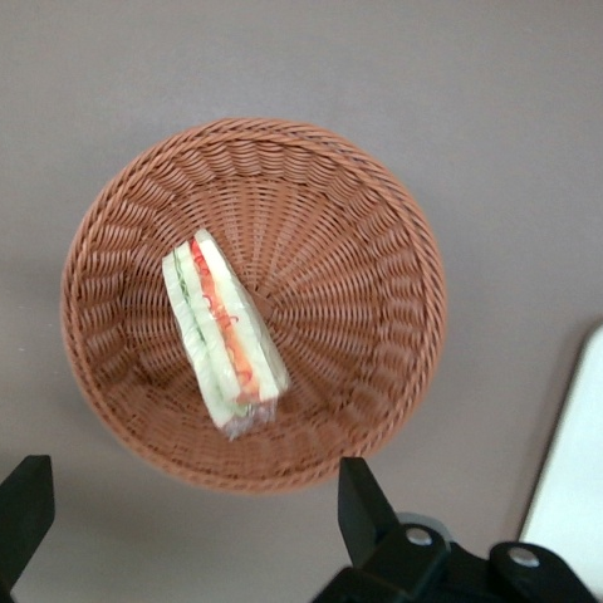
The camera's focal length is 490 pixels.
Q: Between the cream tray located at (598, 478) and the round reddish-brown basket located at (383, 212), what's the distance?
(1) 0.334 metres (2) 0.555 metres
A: 1
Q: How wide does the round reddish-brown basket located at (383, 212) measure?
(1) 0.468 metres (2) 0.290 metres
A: 2
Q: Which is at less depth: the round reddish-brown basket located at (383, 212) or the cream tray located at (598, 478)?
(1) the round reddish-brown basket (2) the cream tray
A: 1
